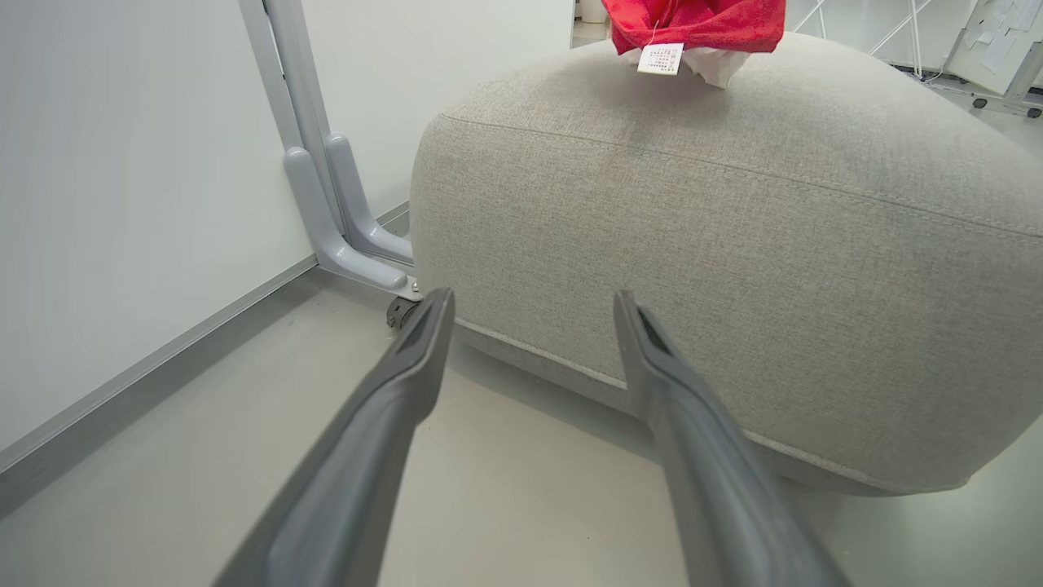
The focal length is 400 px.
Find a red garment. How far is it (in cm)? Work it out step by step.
Position in the image: (737, 25)
Edges: (613, 27), (783, 27)
Apparent span = 783 - 613 = 170 px
Real span ≈ 10.9 cm
Depth = focal length * real span / apparent span = 400 * 10.9 / 170 = 25.6 cm
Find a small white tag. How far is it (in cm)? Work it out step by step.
Position in the image: (661, 55)
Edges: (640, 59), (680, 59)
Apparent span = 680 - 640 = 40 px
Real span ≈ 2.6 cm
Depth = focal length * real span / apparent span = 400 * 2.6 / 40 = 26.0 cm
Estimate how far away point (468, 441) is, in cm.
43.2
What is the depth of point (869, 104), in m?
0.293
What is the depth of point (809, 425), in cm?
29.1
